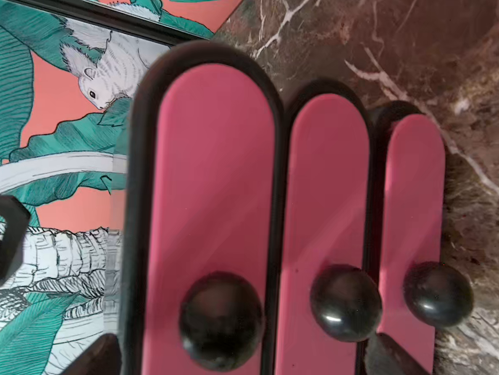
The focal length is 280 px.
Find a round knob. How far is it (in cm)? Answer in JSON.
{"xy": [220, 311], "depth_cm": 9.7}
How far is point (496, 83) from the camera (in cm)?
15.8
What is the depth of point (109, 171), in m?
0.64
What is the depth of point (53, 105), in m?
0.58
